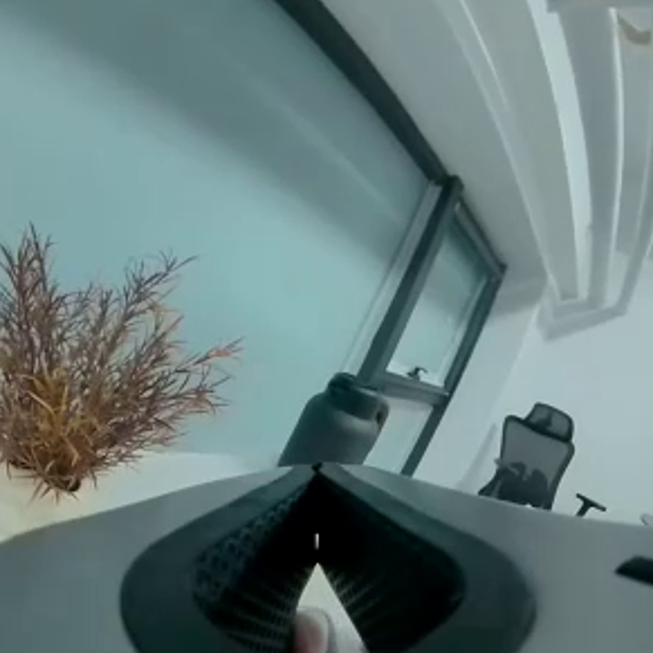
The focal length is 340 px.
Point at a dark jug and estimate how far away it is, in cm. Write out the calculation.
Pixel: (333, 420)
Endpoints: (300, 413), (371, 448)
Size in the image = sqrt((371 - 300)**2 + (448 - 413)**2) = 79 px
Real size ~ 13.1 cm
Depth = focal length * real size / size in the image = 340 * 13.1 / 79 = 56.4 cm
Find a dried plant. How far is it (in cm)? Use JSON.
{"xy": [75, 369], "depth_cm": 22.7}
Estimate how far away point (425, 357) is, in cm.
172.3
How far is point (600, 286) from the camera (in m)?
1.96
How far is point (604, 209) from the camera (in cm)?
124.8
